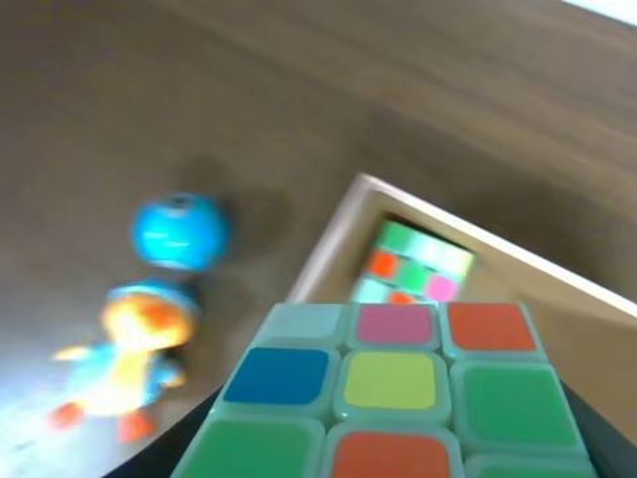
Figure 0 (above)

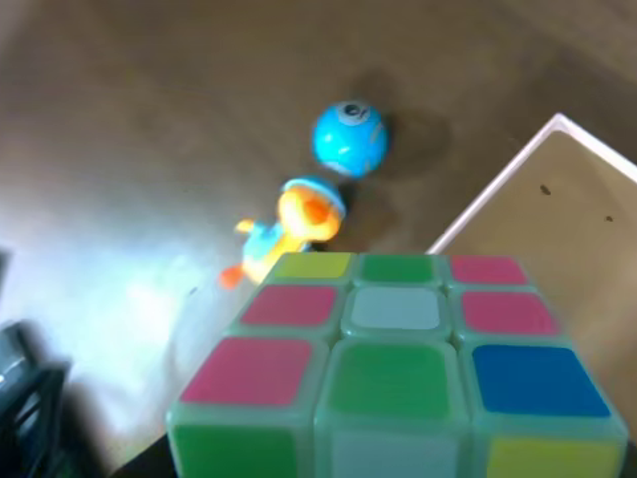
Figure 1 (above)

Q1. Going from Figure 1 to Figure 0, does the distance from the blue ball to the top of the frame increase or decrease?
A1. increase

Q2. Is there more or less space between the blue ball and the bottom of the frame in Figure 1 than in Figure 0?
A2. more

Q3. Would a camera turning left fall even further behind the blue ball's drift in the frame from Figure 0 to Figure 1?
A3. yes

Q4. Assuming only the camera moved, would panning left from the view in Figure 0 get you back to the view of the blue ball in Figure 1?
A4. yes

